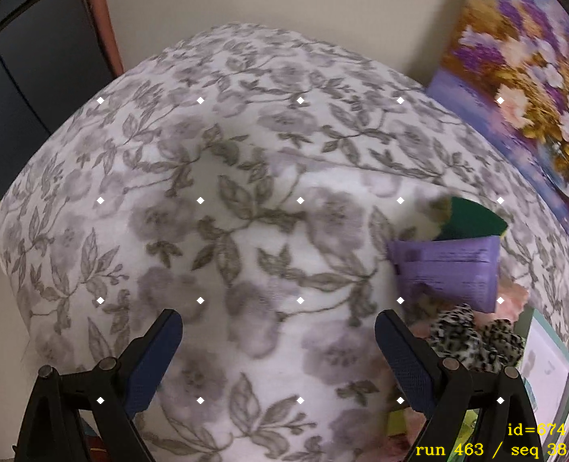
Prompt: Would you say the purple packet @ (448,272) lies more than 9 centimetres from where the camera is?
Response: yep

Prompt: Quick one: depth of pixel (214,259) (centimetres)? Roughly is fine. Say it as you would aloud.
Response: twenty-one centimetres

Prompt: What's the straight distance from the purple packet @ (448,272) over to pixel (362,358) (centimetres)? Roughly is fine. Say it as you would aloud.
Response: ten centimetres

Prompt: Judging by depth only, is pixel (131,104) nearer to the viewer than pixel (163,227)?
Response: nope

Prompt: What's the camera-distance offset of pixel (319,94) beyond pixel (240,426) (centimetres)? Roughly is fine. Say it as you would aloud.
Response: sixteen centimetres

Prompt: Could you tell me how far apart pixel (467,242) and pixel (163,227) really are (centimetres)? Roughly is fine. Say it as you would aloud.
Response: twenty-seven centimetres

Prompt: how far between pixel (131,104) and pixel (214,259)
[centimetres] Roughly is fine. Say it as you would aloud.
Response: thirty centimetres

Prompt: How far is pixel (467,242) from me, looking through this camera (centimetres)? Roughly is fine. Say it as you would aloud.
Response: sixteen centimetres

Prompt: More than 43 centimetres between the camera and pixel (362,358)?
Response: nope

